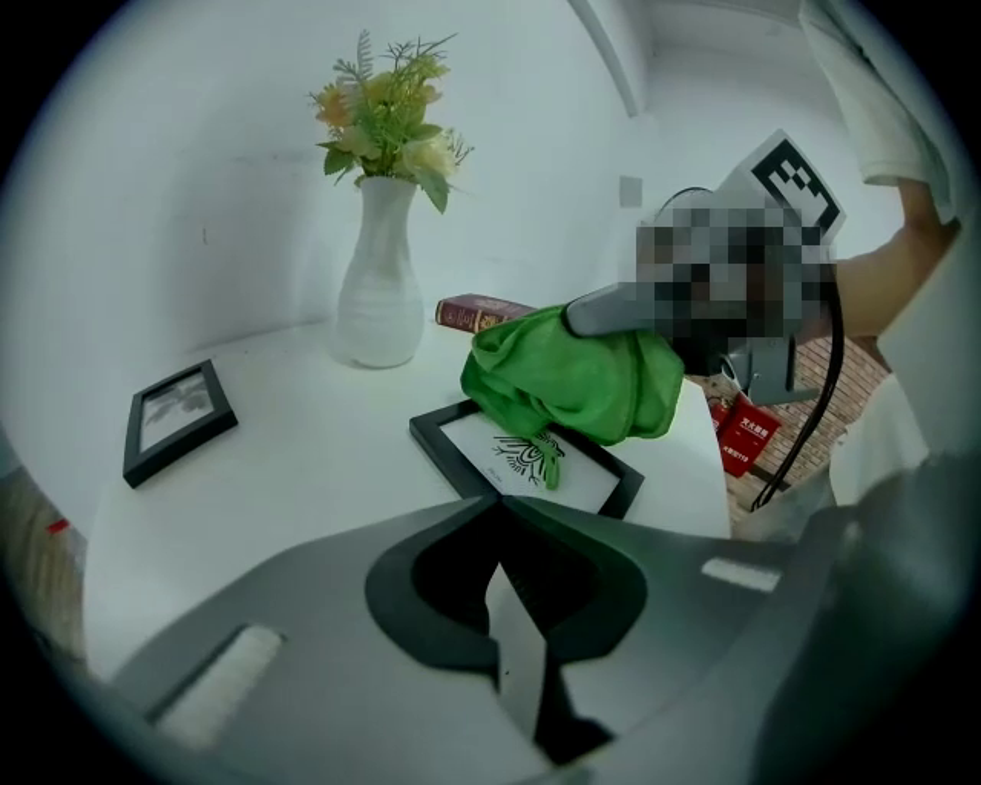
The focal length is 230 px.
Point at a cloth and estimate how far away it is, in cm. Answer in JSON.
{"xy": [574, 371], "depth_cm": 14.7}
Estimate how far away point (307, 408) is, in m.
0.173
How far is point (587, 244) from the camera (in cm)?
107.0
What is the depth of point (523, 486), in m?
0.147
